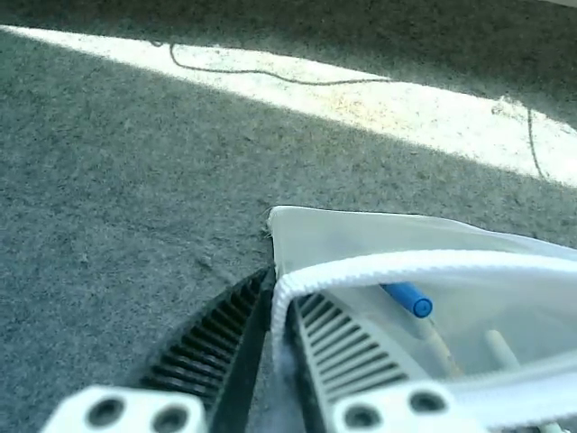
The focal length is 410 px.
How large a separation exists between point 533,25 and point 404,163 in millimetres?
188

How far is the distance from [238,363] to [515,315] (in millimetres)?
245

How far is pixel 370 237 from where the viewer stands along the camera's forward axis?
293mm

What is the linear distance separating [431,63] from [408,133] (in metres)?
0.073

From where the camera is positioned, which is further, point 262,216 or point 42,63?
point 42,63

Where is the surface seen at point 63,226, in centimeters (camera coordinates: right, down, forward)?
(-17.0, 0.8, 30.9)

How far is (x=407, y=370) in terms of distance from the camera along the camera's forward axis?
0.289 ft

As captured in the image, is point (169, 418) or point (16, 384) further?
point (16, 384)

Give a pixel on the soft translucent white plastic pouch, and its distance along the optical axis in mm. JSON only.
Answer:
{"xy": [361, 239], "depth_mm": 291}

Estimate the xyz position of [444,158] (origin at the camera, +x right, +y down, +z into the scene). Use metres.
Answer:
(0.125, -0.047, 0.328)

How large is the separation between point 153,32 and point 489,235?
1.079 ft

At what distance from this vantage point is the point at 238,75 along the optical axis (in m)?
0.350

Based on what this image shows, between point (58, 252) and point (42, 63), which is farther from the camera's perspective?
point (42, 63)

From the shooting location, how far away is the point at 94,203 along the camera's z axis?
1.031ft

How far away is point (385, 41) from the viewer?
14.25 inches

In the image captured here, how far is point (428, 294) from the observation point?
27.9 centimetres

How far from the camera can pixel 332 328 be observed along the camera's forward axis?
0.103m

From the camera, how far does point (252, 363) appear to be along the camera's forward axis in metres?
0.110
